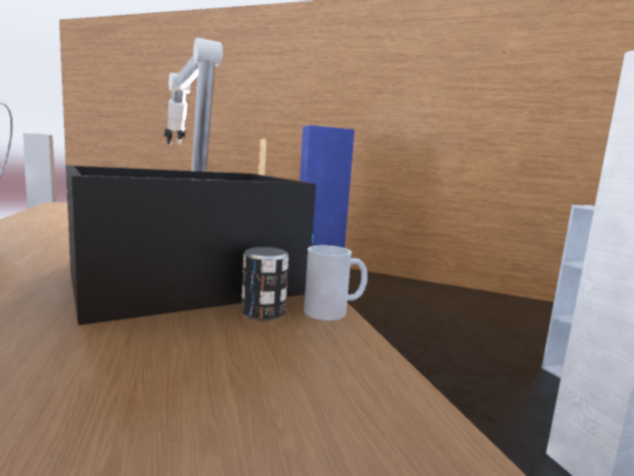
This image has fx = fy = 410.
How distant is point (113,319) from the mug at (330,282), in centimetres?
Approximately 34.5 cm.
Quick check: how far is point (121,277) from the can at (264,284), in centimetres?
Approximately 21.8 cm.
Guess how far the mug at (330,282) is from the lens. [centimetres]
Approximately 68.8 cm.
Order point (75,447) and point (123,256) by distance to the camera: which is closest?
Point (75,447).
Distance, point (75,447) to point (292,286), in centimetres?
Approximately 47.2 cm.
